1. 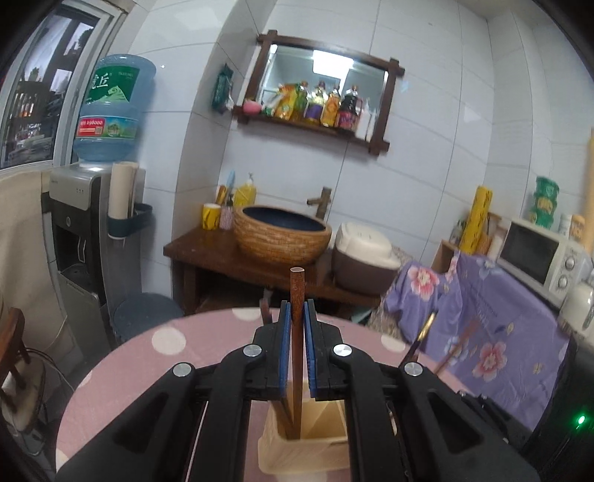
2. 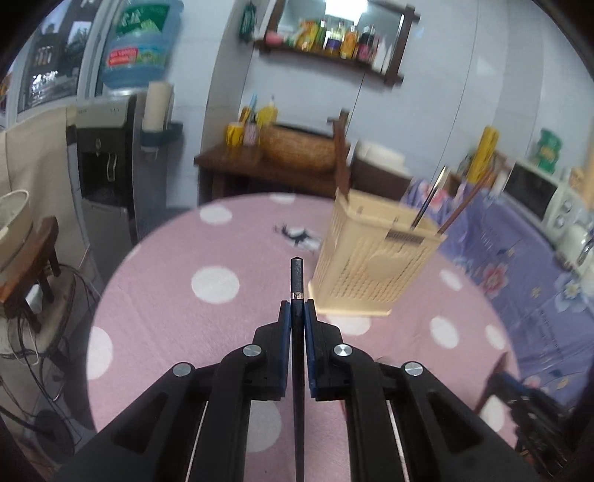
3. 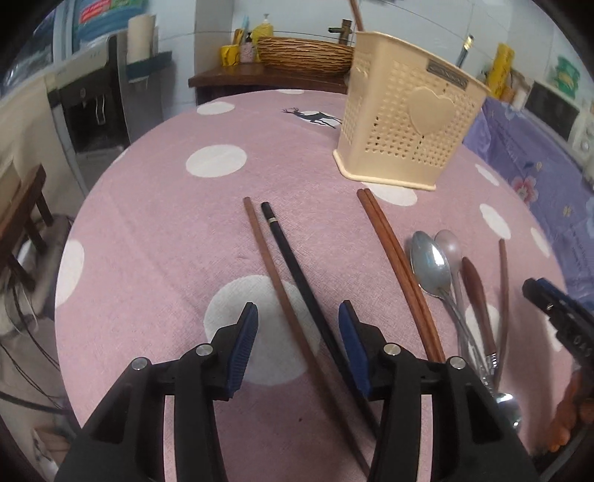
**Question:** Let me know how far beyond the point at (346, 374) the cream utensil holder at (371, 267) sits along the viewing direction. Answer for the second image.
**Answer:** Approximately 193 mm.

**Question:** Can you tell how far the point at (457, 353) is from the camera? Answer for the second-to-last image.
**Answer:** Close to 284 mm.

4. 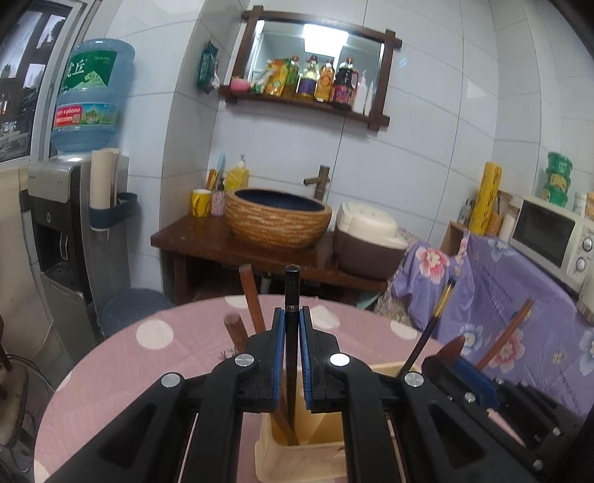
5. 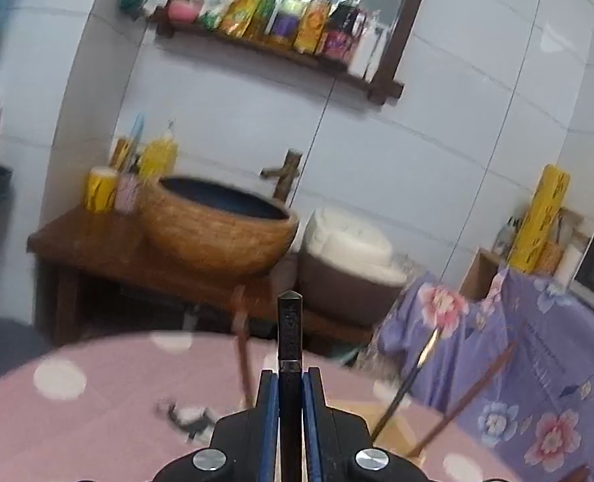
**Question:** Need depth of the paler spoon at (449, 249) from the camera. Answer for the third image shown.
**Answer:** I'd say 170 mm.

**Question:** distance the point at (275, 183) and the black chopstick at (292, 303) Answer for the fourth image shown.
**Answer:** Just about 1019 mm.

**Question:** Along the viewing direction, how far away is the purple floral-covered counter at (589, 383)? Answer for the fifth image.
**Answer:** The camera is 723 mm from the purple floral-covered counter at (589, 383).

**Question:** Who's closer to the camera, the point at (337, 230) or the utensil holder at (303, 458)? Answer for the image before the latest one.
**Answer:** Pretty sure it's the utensil holder at (303, 458).

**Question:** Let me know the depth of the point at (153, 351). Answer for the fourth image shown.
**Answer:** Maybe 297 mm.

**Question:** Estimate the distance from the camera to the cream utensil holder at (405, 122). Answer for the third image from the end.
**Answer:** The camera is 173 mm from the cream utensil holder at (405, 122).

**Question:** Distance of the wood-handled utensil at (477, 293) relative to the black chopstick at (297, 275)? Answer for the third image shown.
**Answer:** I get 158 mm.

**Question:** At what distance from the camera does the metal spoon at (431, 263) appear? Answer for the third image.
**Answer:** Maybe 153 mm.

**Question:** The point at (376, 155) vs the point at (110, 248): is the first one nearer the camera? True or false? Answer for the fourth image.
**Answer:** False.

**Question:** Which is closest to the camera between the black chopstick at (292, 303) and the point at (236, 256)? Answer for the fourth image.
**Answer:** The closer one is the black chopstick at (292, 303).

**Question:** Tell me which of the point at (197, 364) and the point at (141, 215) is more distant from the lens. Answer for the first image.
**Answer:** The point at (141, 215) sits farther back.

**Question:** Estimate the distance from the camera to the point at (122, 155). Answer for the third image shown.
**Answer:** Estimated at 225 mm.

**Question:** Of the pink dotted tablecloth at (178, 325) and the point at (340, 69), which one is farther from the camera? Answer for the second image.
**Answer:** The point at (340, 69).

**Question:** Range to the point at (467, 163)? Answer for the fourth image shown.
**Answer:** Roughly 999 mm.

